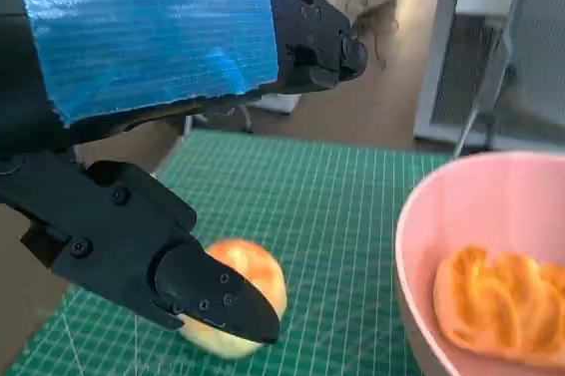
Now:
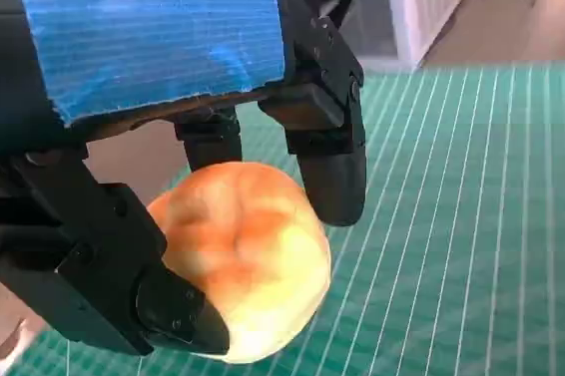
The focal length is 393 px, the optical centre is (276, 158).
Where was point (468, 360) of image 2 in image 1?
[338, 317]
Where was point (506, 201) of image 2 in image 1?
[359, 233]
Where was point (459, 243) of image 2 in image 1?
[334, 257]
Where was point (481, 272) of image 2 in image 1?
[345, 273]
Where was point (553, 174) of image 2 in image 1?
[383, 218]
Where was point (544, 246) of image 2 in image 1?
[375, 258]
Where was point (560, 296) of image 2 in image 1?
[381, 283]
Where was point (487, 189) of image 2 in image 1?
[349, 226]
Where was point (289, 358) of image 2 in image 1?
hidden
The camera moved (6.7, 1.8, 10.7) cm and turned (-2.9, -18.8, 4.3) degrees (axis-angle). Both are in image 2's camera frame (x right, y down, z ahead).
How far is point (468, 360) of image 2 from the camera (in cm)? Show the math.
In image 1: (338, 317)
Lens distortion: small
With the camera's turn undone = (338, 317) rotated by (2.9, 18.8, -4.3) degrees = (493, 301)
Shift in y = 301 - 360 = -59 px
Pixels from centre = 301 - 158 = 143 px
Depth = (focal length × move down - pixels from centre × move ahead) / shift = (393 × 1.8 - 143 × 10.7) / (-59) = (707.4 - 1530.1) / (-59) = -822.7 / (-59) = 13.9 cm
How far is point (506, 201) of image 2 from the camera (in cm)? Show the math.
In image 1: (359, 233)
Lens distortion: small
With the camera's turn undone = (359, 233) rotated by (2.9, 18.8, -4.3) degrees = (514, 209)
Shift in x = 514 - 506 = 8 px, too small to triangulate
Estimated depth ≈ 18.9 cm
